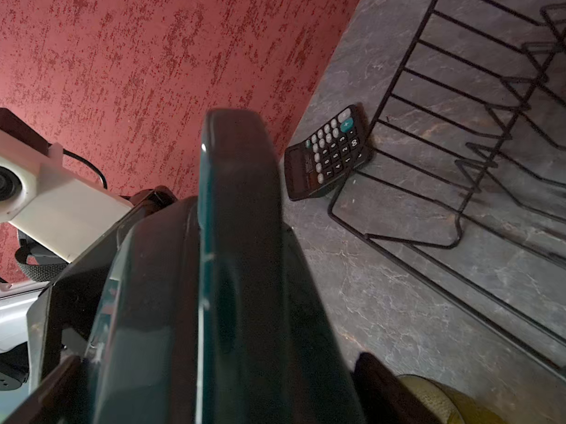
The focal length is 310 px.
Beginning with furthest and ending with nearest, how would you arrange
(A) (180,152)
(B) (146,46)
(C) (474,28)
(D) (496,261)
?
1. (A) (180,152)
2. (B) (146,46)
3. (C) (474,28)
4. (D) (496,261)

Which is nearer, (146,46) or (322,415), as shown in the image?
(322,415)

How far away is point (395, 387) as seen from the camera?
0.273 ft

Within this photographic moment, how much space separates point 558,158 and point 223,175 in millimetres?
351

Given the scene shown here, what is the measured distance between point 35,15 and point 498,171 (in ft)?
2.341

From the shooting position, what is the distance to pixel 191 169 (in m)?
0.693

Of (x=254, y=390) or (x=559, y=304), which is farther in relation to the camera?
(x=559, y=304)

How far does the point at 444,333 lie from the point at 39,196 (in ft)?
1.194

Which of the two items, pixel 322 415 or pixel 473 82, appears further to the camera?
pixel 473 82

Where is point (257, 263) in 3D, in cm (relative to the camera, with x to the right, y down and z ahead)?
(-0.6, 0.9, 6.2)

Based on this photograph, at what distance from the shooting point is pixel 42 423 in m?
0.067

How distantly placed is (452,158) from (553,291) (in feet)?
0.494

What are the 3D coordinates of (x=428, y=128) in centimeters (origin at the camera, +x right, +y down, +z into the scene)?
(17.2, -9.9, 43.2)

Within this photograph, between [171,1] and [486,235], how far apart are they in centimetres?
59.9

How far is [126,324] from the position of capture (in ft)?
0.242

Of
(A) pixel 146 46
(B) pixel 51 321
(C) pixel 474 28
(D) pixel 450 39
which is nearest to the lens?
(B) pixel 51 321

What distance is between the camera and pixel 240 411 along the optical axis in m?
0.056

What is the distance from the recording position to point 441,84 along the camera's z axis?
1.362 feet

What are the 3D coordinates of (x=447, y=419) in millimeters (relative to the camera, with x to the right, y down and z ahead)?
(107, 132, 250)

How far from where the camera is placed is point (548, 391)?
28.4 cm

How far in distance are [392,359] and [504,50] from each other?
0.334m

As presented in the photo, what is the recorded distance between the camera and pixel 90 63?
20.73 inches

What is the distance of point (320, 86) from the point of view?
2.159ft
